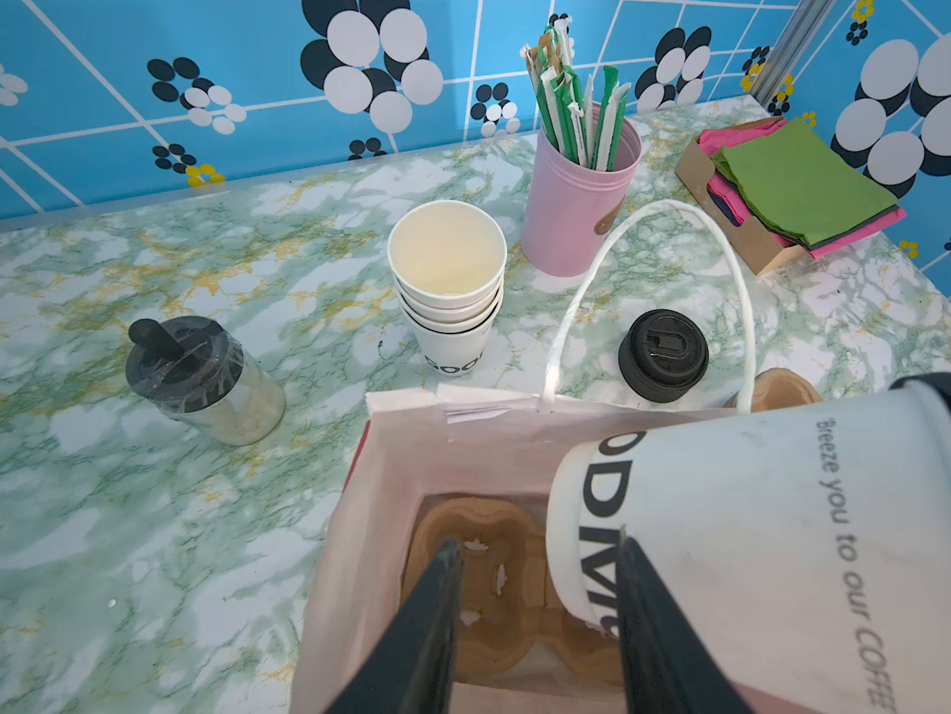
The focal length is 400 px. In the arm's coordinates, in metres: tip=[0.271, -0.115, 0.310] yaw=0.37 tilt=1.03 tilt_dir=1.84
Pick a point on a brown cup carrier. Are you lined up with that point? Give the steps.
Brown cup carrier: pixel (477, 555)
Spot straight below the gripper: (476, 584)
Error right in the picture ≈ 0.000 m
Error up in the picture ≈ 0.020 m
Picture right, in the arm's axes = (cos(yaw), sin(yaw)) = (cos(0.37), sin(0.37)) = (0.932, 0.362)
Picture up, in the arm's axes = (-sin(yaw), cos(yaw)) = (-0.362, 0.932)
Move = error right × picture right + error up × picture up = 0.000 × (0.932, 0.362) + 0.020 × (-0.362, 0.932) = (-0.007, 0.019) m
Target = tip + move = (0.271, -0.115) + (-0.007, 0.019) = (0.264, -0.096) m
Distance to move = √((-0.007)² + 0.019²) = 0.02025 m
Lined up (within 0.02 m)? 0.02025 ≥ 0.02, so no
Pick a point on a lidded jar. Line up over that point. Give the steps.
Lidded jar: pixel (202, 378)
Spot straight below the gripper: (476, 584)
Error right in the picture ≈ -0.203 m
Error up in the picture ≈ 0.115 m
Picture right, in the arm's axes = (cos(yaw), sin(yaw)) = (cos(0.37), sin(0.37)) = (0.932, 0.362)
Picture up, in the arm's axes = (-sin(yaw), cos(yaw)) = (-0.362, 0.932)
Move = error right × picture right + error up × picture up = -0.203 × (0.932, 0.362) + 0.115 × (-0.362, 0.932) = (-0.231, 0.034) m
Target = tip + move = (0.271, -0.115) + (-0.231, 0.034) = (0.040, -0.081) m
Distance to move = √((-0.231)² + 0.034²) = 0.233 m
Lined up before moving (within 0.02 m)? 0.233 ≥ 0.02, so no
